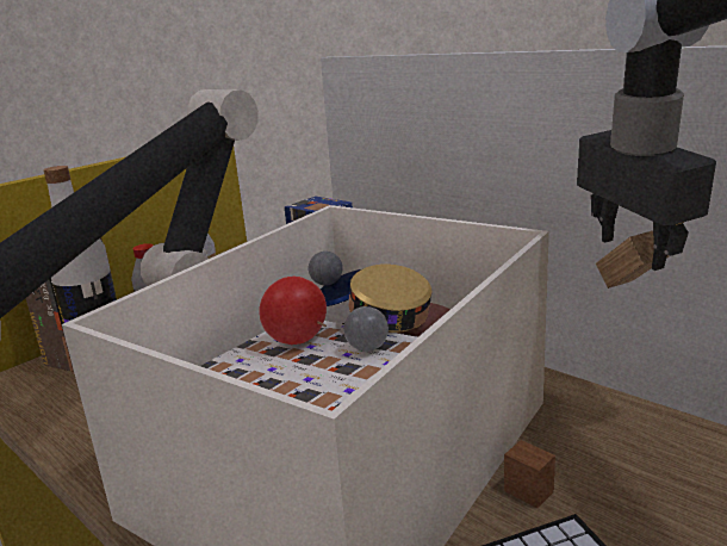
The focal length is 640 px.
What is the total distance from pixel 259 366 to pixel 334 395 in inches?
4.63

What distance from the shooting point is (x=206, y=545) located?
55.4 centimetres

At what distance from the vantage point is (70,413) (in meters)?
0.84

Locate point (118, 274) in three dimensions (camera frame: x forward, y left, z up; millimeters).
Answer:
(1085, 416, -3)

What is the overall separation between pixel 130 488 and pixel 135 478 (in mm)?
20

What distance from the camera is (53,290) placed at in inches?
35.12

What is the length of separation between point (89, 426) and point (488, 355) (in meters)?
0.38

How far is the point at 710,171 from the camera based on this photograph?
0.60 metres

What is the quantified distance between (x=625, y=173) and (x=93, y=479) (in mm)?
651

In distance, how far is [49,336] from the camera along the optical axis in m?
0.93

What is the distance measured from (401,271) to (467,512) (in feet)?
0.82

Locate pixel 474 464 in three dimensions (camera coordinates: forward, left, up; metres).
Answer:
(0.626, -0.107, -0.184)

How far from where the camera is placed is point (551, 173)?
104.3 centimetres

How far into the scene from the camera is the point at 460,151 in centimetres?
114.8

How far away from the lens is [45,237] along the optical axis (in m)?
0.58

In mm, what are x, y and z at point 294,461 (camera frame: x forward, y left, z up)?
(443, 47, -130)

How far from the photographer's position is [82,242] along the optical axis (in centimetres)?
62.0
